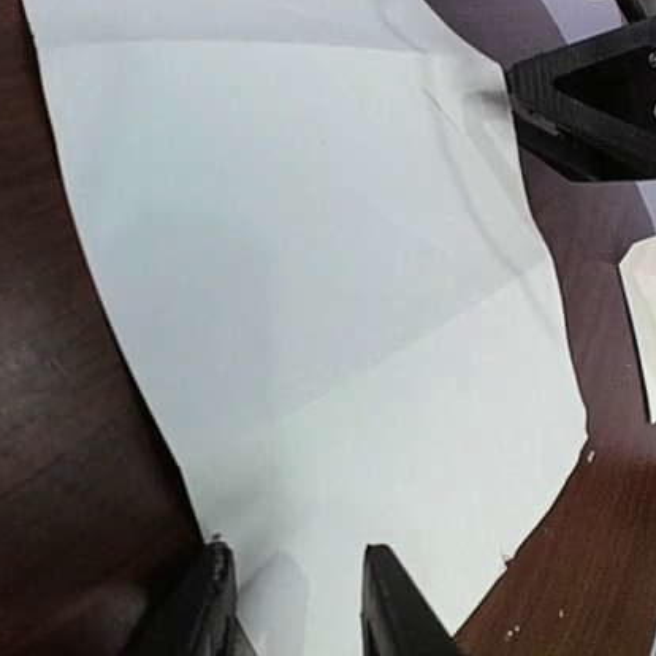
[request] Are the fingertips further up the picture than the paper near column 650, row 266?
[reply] No
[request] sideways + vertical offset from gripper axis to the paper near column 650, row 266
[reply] 28.2 centimetres right; 4.4 centimetres down
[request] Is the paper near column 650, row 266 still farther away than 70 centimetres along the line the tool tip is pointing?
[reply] No
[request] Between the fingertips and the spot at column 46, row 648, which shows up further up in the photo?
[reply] The fingertips
